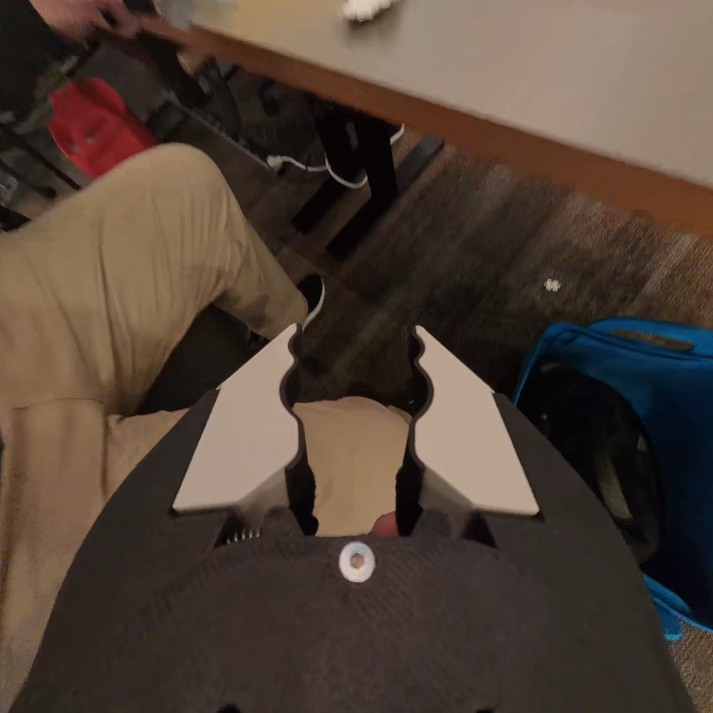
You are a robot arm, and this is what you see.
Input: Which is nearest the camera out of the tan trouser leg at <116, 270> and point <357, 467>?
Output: Closer: point <357, 467>
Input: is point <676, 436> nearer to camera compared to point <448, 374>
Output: no
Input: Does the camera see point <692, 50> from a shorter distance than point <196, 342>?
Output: yes
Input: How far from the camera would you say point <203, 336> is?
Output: Its depth is about 46.6 cm.
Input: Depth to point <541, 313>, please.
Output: It's 83.0 cm away.
